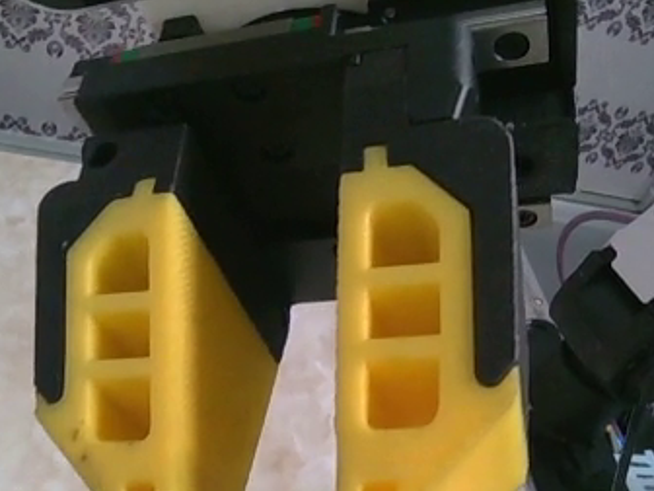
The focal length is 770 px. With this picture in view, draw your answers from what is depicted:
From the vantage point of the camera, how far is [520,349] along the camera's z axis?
0.360 feet

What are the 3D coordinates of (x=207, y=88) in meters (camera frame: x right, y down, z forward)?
(-0.021, -0.027, 0.136)

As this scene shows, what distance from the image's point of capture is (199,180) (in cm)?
13.9

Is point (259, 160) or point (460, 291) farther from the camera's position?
point (259, 160)

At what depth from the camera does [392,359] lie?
10.8 cm

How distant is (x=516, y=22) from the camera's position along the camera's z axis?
0.428 feet

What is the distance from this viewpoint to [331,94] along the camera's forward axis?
0.443ft

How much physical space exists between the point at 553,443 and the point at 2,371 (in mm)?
372

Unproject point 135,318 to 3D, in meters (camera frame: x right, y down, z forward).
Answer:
(-0.031, 0.012, 0.124)

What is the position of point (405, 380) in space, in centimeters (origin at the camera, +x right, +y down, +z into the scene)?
(1.1, 2.0, 11.0)

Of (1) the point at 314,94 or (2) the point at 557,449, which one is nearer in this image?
(1) the point at 314,94

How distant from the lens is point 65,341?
0.124 meters

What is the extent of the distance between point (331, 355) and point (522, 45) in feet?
1.427

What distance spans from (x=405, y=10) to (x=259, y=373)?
74mm

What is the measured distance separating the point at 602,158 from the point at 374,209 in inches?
30.26

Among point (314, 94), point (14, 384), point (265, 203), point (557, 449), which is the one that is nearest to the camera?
point (314, 94)

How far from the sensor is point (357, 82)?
126 millimetres

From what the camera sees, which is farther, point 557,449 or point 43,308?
point 557,449

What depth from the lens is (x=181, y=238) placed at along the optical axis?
127 mm

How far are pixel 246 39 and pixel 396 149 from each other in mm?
38

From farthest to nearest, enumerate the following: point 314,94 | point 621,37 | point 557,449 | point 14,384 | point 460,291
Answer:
point 621,37, point 557,449, point 14,384, point 314,94, point 460,291

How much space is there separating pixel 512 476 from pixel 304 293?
0.077 m

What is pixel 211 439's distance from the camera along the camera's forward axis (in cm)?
12.7
